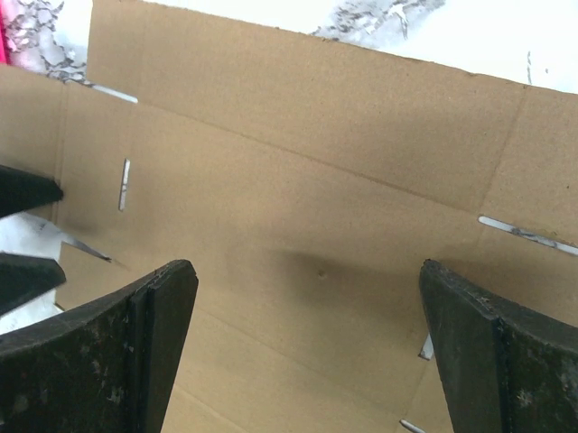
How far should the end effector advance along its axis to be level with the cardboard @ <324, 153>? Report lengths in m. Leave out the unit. 0.045
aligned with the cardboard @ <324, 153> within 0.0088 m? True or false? False.
